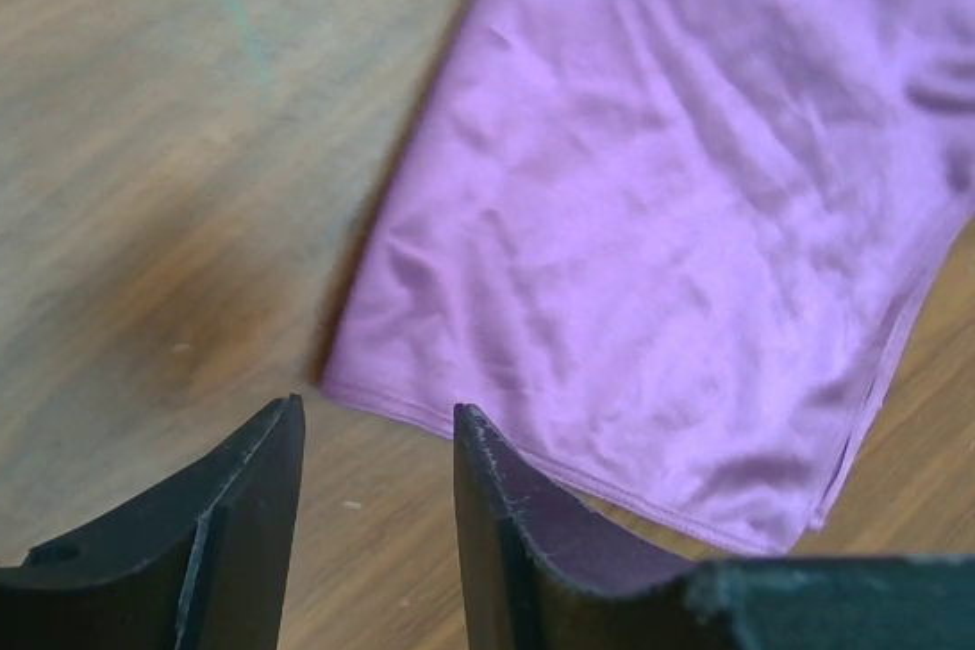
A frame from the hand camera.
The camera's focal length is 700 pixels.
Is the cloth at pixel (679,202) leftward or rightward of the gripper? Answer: From what I can see, right.
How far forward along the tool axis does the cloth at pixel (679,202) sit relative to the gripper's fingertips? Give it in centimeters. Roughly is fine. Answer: Looks like 12 centimetres.
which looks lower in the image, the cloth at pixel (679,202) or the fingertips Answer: In the image, the fingertips appear lower than the cloth at pixel (679,202).
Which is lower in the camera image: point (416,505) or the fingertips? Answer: In the camera image, point (416,505) appears lower than the fingertips.
